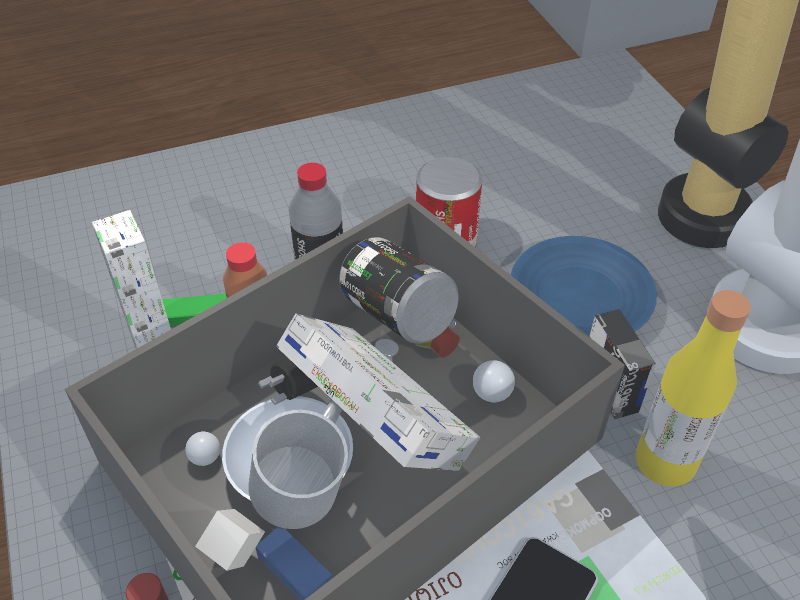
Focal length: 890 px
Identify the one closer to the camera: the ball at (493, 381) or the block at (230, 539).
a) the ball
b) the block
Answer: b) the block
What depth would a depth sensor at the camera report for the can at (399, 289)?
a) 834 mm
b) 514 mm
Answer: a) 834 mm
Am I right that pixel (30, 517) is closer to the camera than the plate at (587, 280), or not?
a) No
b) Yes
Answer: b) Yes
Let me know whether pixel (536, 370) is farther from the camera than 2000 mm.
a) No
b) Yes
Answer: a) No
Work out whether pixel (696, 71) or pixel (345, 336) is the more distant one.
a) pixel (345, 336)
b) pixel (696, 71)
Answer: b) pixel (696, 71)
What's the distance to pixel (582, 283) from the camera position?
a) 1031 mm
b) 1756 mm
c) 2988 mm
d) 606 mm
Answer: a) 1031 mm
